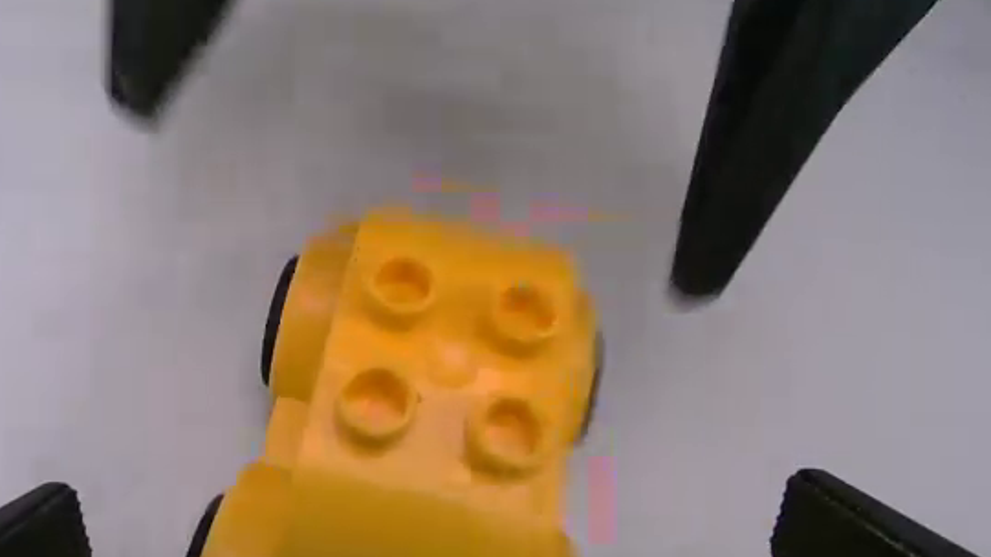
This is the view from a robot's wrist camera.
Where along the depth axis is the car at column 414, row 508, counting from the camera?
around 8.6 cm
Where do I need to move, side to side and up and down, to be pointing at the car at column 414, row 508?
0.2 cm to the left; 0.8 cm up
